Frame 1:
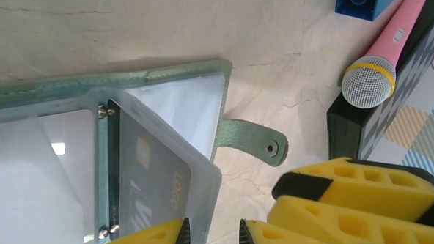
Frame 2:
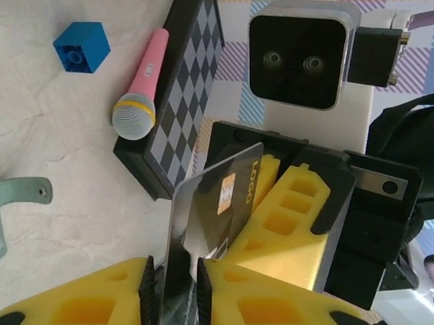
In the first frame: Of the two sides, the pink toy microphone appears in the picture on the right.
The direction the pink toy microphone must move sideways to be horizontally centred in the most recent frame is right.
